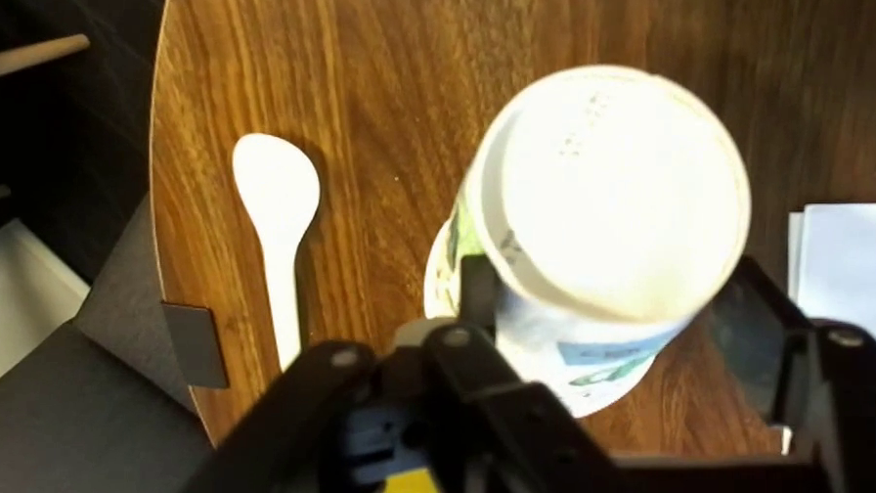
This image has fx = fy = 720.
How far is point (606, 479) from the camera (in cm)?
8.2
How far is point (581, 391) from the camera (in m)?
0.178
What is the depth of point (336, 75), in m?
0.275
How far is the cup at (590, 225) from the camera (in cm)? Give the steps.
Actual size ≈ 5.9 cm
Opposite edges: (478, 150), (705, 303)
Size in the image = √((705 - 478)² + (303 - 150)²) = 274 px
Distance = focal length × actual size / size in the image = 720 × 5.9 / 274 = 15.5 cm
